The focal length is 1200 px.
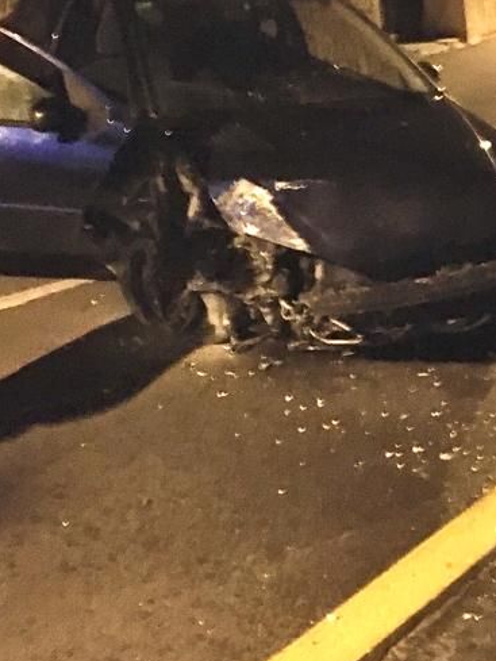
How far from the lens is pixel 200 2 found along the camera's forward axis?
20.9 feet

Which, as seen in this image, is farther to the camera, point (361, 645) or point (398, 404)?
point (398, 404)

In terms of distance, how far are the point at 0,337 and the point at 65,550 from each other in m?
2.04

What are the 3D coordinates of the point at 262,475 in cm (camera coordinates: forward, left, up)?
(431, -5, -51)

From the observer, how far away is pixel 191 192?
5426 millimetres

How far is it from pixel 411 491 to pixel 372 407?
0.70 m

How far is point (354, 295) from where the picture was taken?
496 centimetres

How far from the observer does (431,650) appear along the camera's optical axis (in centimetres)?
328

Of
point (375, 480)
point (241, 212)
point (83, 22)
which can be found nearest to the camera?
point (375, 480)

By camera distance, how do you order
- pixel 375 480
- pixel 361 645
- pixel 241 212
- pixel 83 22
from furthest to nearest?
1. pixel 83 22
2. pixel 241 212
3. pixel 375 480
4. pixel 361 645

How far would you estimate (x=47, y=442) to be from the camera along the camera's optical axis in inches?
180

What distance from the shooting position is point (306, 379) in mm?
5095

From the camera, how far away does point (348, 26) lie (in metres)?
6.71

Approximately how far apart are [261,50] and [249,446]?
106 inches

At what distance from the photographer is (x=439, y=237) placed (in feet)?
16.9

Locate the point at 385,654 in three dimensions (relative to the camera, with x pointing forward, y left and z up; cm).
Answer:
(328, -37, -87)

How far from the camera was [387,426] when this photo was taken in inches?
184

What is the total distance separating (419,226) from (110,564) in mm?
2142

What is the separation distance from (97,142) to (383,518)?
2651 mm

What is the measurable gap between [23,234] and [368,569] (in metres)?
3.10

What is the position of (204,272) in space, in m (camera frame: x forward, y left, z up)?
(5.45, 0.20, 0.26)

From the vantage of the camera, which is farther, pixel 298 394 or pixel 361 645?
pixel 298 394

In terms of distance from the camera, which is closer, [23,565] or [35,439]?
[23,565]
